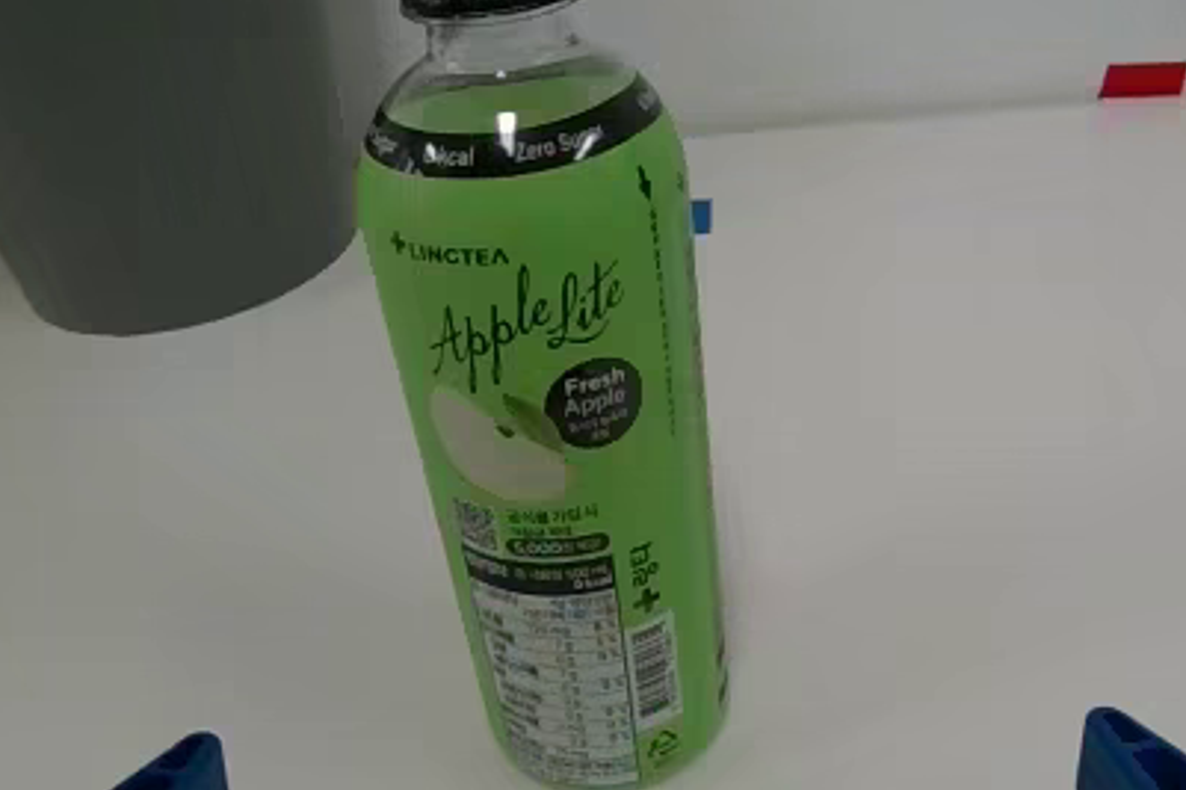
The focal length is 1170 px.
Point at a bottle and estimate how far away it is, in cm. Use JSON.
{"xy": [527, 235], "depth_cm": 19.3}
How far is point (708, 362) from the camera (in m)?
0.439
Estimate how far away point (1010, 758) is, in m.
0.278
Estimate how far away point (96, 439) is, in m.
0.433
